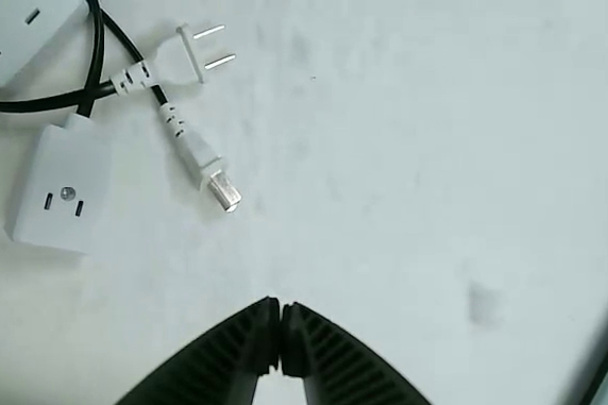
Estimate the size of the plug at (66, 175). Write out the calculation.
Actual size: about 5.3 cm
Edges: (45, 245), (84, 117)
Size in the image = sqrt((84 - 45)^2 + (245 - 117)^2) = 134 px
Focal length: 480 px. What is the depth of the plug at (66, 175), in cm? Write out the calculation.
Depth = focal length * actual size / size in the image = 480 * 5.3 / 134 = 19.0 cm
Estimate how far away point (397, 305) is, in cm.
24.6
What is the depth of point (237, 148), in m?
0.218
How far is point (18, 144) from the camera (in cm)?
20.3
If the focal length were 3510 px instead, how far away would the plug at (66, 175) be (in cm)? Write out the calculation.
Depth = focal length * actual size / size in the image = 3510 * 5.3 / 134 = 138.8 cm
